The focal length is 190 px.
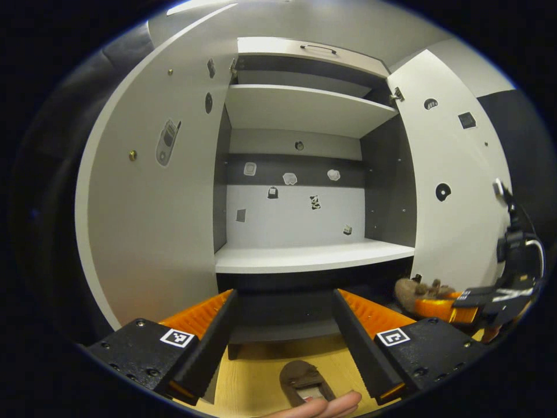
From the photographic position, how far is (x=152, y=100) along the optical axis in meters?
0.091

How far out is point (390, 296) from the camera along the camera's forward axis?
41.1cm

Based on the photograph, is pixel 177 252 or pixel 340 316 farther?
pixel 177 252

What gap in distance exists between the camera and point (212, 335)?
75 mm

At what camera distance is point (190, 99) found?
0.527 ft

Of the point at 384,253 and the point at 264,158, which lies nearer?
the point at 384,253

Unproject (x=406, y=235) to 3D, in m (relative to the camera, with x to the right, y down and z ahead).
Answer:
(0.342, 0.081, 0.407)

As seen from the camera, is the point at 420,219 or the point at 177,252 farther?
the point at 420,219

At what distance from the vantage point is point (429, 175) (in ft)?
1.055

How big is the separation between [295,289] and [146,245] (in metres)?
0.527

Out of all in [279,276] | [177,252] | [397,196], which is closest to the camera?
[177,252]

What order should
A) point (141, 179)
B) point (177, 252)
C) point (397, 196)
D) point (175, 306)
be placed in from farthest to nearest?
point (397, 196) → point (177, 252) → point (175, 306) → point (141, 179)

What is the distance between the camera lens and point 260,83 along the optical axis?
1.658 ft

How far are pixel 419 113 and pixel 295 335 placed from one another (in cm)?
66.6

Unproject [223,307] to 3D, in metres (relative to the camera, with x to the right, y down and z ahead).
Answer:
(-0.040, 0.081, 0.112)

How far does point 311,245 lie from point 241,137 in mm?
450

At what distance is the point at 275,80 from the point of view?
1.610 feet

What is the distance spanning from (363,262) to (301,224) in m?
0.289

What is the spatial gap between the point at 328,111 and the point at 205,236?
0.491 metres

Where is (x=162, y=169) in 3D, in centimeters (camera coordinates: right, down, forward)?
(-10.0, -3.8, 13.4)

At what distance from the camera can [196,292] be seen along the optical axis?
0.197 m

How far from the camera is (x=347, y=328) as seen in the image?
0.295 ft

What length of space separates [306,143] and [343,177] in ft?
0.614
